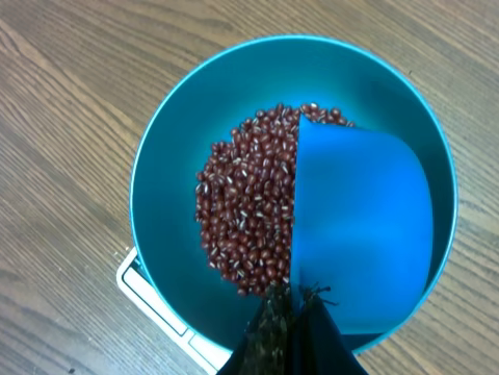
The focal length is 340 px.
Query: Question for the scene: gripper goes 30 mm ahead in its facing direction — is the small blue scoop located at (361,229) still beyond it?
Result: no
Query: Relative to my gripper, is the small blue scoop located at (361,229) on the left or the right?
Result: right
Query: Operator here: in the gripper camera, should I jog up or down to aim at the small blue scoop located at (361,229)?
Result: up
